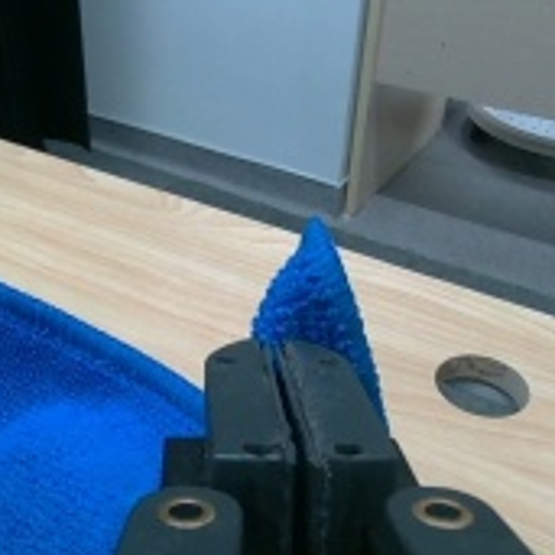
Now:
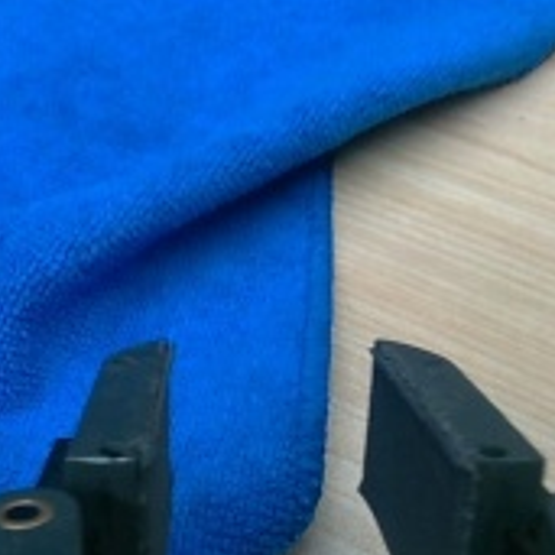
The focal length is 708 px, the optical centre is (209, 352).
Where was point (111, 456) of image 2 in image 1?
on the gripper
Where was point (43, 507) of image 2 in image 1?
on the gripper
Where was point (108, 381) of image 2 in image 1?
on the gripper
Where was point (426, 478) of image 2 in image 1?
on the gripper
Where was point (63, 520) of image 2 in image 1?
on the gripper
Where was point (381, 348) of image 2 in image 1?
on the gripper
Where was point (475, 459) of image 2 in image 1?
on the gripper
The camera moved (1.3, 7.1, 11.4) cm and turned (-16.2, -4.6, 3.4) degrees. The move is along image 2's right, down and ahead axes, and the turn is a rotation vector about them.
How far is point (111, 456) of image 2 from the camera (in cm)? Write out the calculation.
In image 1: it moves with the camera, so can't triangulate
Depth ≈ 7.3 cm
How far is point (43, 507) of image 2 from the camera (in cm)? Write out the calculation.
In image 1: it moves with the camera, so can't triangulate
Depth ≈ 6.9 cm
